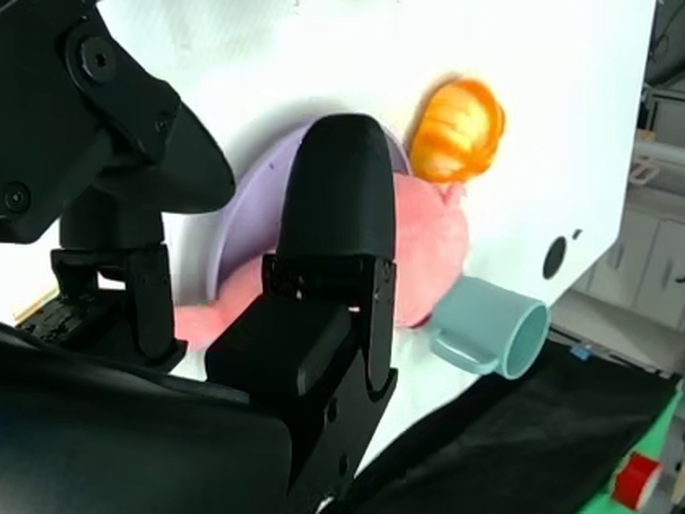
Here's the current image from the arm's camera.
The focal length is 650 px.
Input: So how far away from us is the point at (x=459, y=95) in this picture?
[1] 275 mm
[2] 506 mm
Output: [2] 506 mm
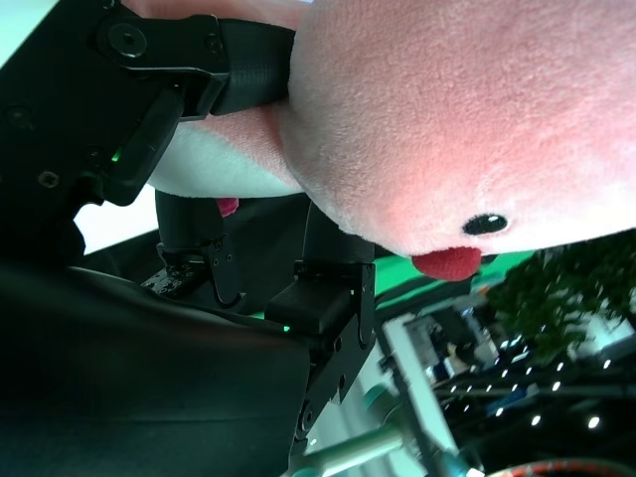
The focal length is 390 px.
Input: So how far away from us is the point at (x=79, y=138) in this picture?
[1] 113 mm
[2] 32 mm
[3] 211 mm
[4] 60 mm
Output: [4] 60 mm
